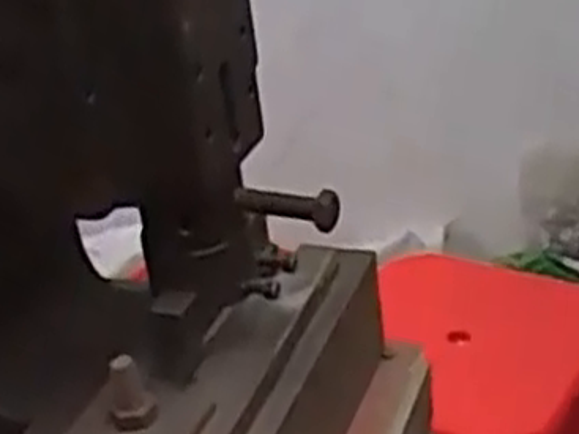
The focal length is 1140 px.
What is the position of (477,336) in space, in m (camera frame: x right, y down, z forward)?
(0.181, 0.116, 1.089)

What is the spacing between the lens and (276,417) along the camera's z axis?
1.860 ft

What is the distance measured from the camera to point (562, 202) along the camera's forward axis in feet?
5.286

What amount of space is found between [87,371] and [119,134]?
0.152 meters

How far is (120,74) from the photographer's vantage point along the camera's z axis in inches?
19.28

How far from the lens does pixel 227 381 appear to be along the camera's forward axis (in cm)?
59.1

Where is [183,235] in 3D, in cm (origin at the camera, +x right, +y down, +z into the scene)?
(-4.9, 0.9, 55.5)

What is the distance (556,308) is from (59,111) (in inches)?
26.98

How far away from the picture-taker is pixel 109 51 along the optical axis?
0.483 m

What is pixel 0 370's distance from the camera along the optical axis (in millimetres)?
612

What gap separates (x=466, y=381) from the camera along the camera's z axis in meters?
1.064

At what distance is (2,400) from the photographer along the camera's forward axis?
61.5cm

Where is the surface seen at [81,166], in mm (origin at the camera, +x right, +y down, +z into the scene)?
(-87, -21, 509)

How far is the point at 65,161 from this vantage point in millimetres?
507

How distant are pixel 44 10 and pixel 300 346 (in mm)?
225
